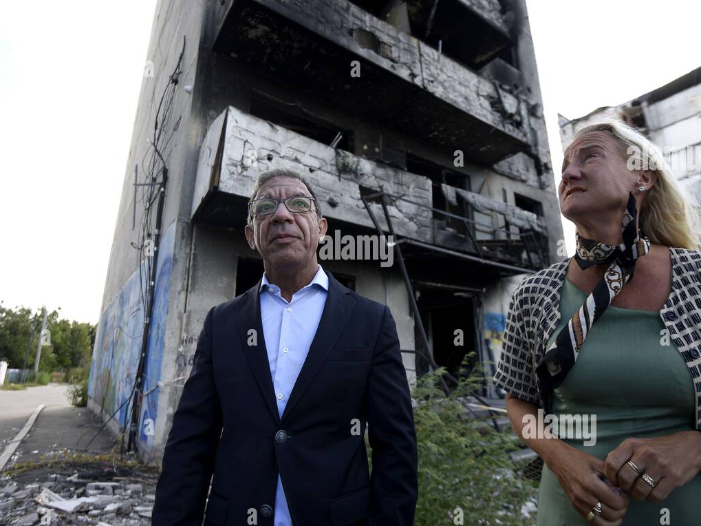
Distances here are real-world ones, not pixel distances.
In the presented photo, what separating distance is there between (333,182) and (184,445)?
19.1 ft

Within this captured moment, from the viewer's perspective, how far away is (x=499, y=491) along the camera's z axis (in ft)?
8.96

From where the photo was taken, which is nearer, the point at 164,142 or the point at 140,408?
the point at 140,408

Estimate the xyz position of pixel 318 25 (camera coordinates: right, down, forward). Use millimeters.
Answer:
(-617, -4448, 7085)

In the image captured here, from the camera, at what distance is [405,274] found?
622cm

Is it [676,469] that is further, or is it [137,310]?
[137,310]

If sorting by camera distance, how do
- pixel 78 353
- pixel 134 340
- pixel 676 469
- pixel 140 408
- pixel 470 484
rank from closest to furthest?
pixel 676 469
pixel 470 484
pixel 140 408
pixel 134 340
pixel 78 353

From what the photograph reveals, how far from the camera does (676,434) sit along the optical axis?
984mm

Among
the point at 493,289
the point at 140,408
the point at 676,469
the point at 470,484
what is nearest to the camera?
the point at 676,469

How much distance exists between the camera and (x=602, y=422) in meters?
1.13

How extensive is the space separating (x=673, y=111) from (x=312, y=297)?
17202 millimetres

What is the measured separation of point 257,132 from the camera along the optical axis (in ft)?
19.8

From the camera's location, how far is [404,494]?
1.34 meters

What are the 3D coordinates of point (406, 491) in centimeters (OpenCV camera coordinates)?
(21, 88, 135)

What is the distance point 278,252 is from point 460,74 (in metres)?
9.56

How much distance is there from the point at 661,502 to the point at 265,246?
66.9 inches

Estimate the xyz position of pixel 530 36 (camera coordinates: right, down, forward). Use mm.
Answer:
(6163, -7751, 12778)

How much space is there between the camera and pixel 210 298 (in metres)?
6.31

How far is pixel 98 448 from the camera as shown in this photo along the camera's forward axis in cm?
689

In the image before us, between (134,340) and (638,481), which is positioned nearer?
(638,481)

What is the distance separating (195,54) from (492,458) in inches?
333

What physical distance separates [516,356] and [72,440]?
9.63 m

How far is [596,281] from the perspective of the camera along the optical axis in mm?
1341
